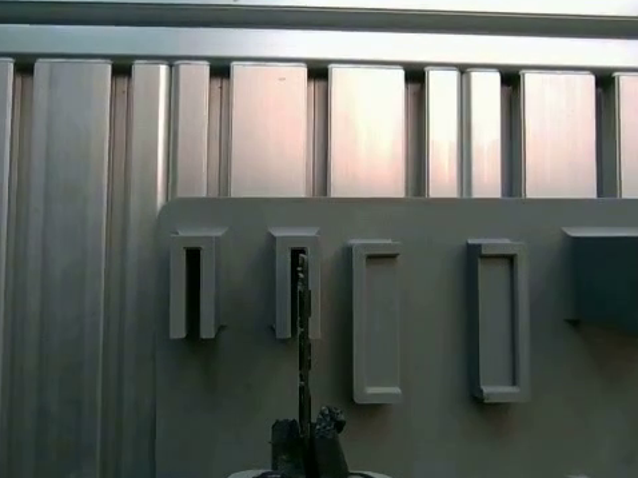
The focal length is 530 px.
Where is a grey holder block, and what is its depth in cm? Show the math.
Pixel: (499, 351)
Opposite edges: (498, 241), (498, 402)
Size in pixels = 402 - 241 = 161 px
Actual size ≈ 5.9 cm
Distance = focal length × actual size / size in pixels = 530 × 5.9 / 161 = 19.4 cm
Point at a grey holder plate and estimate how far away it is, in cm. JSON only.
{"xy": [458, 367], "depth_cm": 20.4}
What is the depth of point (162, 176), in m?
0.211
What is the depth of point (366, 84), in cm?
21.5
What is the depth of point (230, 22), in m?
0.219
